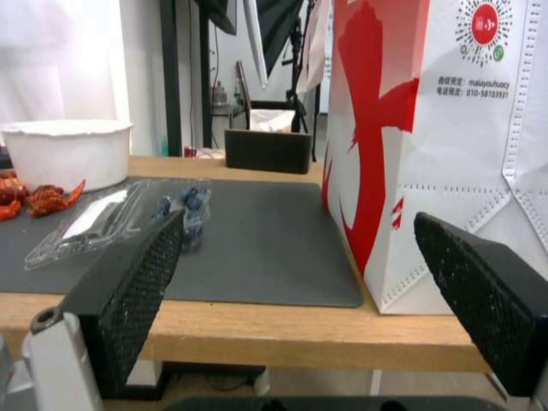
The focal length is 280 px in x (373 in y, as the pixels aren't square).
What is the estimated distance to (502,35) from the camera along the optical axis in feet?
0.605

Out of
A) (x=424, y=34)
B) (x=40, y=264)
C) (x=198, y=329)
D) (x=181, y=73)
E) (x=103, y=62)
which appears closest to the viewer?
(x=424, y=34)

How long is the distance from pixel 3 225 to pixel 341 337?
47.8 centimetres

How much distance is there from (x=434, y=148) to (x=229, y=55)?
2.657 meters

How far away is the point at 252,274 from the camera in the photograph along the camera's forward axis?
1.007 feet

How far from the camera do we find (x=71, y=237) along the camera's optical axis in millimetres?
324

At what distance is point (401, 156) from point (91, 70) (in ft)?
2.835

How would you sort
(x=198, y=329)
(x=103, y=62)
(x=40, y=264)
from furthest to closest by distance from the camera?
(x=103, y=62)
(x=40, y=264)
(x=198, y=329)

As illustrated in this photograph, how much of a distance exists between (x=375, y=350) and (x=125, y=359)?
20.1 cm

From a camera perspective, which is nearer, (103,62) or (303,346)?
(303,346)

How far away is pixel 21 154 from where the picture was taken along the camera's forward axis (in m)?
0.479

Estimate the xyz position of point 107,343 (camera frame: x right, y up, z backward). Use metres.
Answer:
(-0.042, -0.026, -0.070)

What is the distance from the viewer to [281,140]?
2.308ft

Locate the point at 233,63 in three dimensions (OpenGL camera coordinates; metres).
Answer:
(-0.393, 1.026, -2.606)

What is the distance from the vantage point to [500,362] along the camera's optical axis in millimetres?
78

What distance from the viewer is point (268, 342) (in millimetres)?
224

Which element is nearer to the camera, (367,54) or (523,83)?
(523,83)

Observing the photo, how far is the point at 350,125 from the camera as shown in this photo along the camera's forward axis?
307 millimetres

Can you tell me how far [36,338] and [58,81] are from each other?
1.006 m

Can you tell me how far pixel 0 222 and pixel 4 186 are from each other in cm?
6.6

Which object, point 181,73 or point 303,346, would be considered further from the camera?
point 181,73

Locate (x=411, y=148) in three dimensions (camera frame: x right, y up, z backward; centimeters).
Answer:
(10.1, 3.3, -20.4)

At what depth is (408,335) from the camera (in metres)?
0.231
